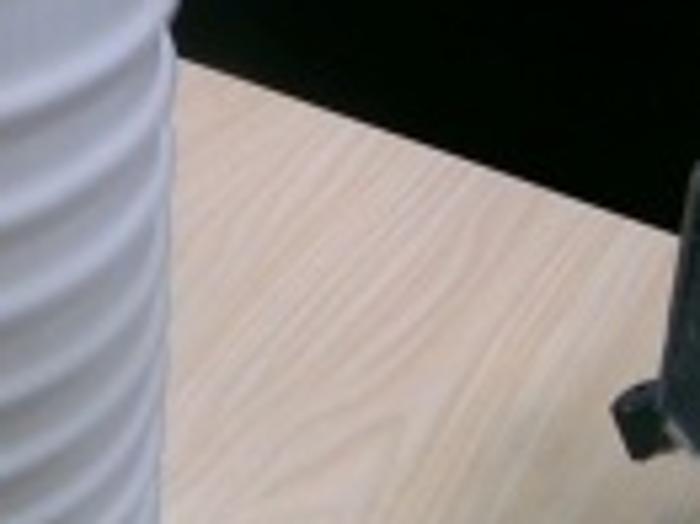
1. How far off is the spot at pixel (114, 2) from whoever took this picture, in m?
0.135 m.
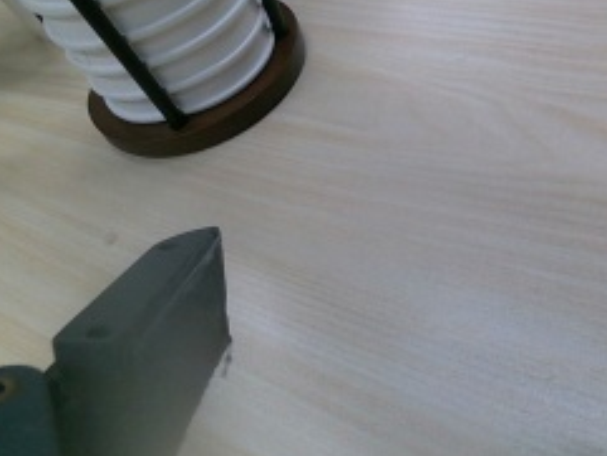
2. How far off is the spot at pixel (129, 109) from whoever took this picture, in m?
0.247 m.
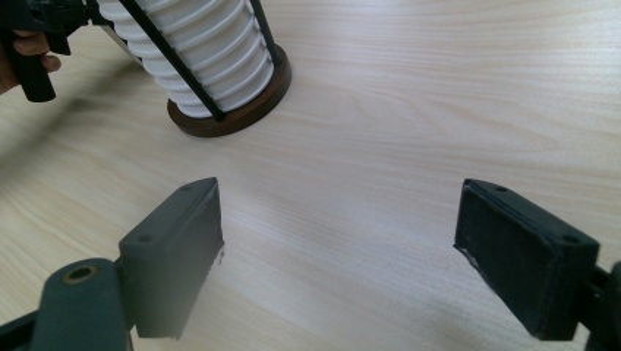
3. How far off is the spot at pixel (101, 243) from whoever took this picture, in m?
0.212 m.
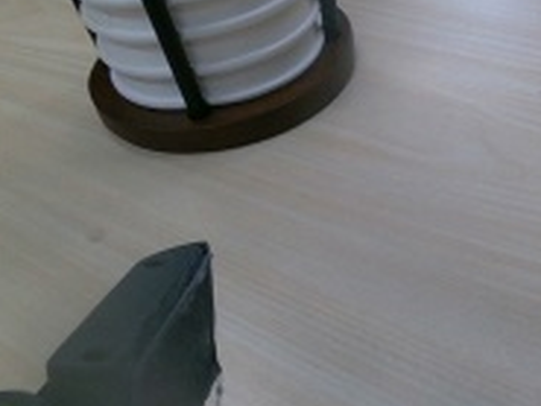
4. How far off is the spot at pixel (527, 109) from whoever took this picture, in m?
0.215 m.
